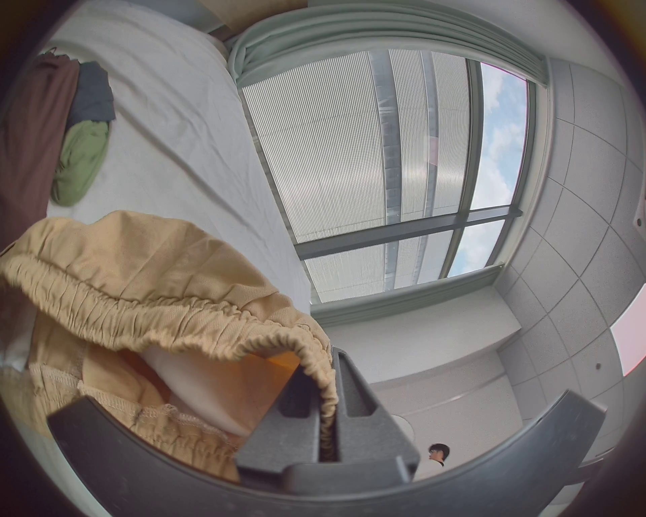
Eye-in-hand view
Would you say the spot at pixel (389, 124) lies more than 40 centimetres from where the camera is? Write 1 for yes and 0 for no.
1
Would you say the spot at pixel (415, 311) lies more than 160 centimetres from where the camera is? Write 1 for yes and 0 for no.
1
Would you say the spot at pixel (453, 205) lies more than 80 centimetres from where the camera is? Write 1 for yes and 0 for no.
1
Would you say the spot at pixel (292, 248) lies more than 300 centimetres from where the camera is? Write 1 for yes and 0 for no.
0
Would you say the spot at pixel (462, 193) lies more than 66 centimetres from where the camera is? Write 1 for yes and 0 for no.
1
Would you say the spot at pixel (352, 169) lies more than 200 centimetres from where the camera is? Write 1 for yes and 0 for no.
0
